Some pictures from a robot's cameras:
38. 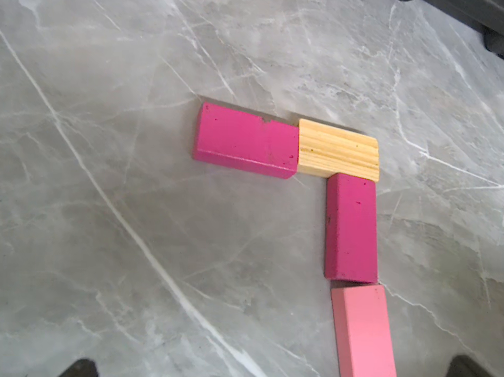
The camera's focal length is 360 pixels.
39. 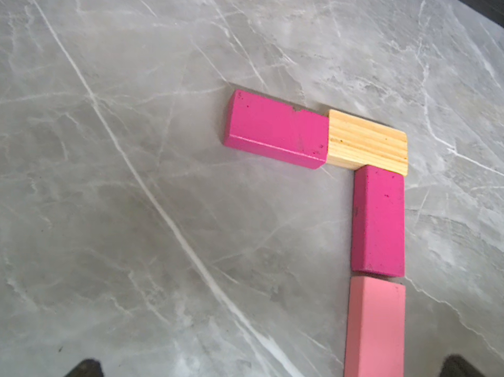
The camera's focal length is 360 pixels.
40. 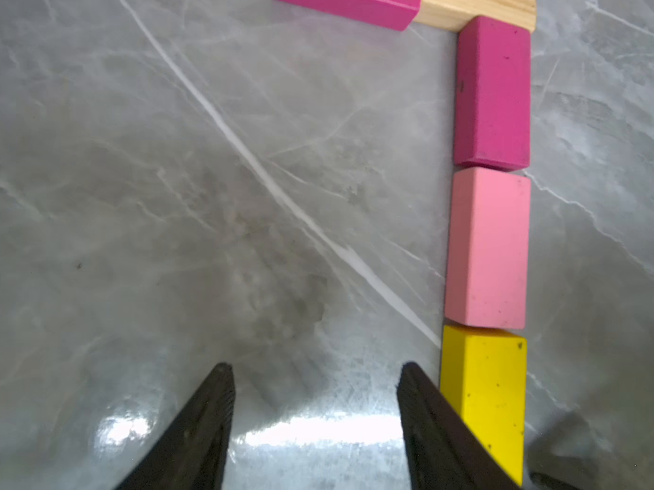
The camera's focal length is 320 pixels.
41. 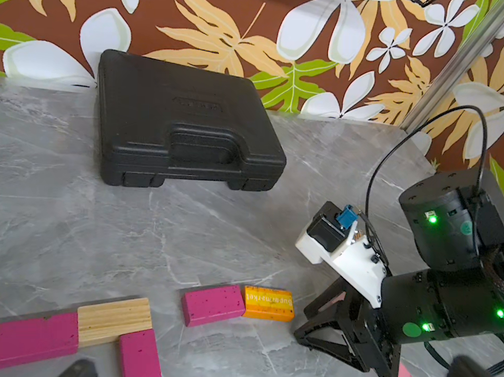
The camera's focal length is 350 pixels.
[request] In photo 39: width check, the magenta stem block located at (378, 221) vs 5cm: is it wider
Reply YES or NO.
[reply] NO
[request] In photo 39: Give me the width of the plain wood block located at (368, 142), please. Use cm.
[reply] about 3.0cm
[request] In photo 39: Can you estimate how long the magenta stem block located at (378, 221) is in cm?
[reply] about 6.1cm
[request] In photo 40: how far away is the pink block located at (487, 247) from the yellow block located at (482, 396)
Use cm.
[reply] about 5.5cm
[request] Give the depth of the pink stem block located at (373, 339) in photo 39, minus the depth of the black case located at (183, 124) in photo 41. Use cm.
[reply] -24.7cm
